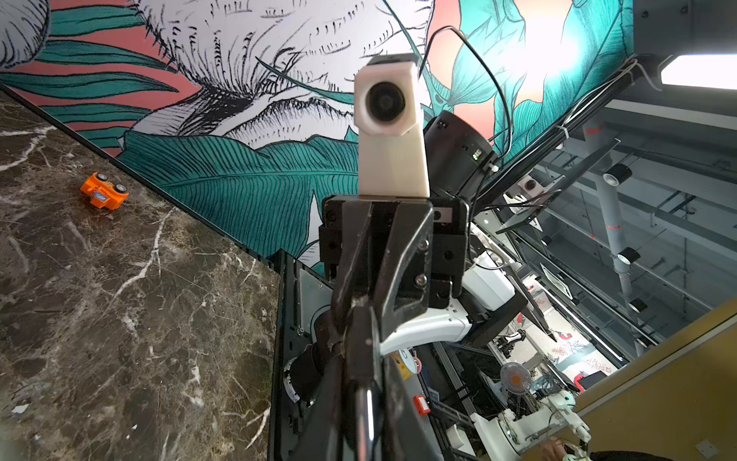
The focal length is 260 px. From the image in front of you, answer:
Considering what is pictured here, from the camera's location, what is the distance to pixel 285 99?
497 millimetres

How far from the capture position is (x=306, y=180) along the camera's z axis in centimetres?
58.2

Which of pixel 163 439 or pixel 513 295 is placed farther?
pixel 513 295

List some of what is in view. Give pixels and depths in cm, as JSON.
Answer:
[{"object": "chrome shackle", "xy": [369, 410], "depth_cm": 6.7}]

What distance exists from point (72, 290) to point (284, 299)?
1.033 feet

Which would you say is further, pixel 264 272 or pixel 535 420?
pixel 535 420

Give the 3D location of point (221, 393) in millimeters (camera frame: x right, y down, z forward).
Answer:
(-172, 198, 319)

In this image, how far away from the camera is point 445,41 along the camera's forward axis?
506mm

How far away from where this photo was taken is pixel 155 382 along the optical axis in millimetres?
273

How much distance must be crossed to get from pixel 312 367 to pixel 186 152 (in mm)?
439

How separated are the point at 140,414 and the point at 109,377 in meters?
0.045

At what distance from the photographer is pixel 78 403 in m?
0.220

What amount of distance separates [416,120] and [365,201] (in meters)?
0.054

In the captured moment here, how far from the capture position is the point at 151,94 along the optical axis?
44.9cm

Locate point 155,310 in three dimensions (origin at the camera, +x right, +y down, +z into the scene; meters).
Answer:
(-0.254, 0.103, 0.320)

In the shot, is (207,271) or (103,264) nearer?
(103,264)

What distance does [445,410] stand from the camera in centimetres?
74.4

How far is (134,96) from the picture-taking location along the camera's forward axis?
0.446 metres
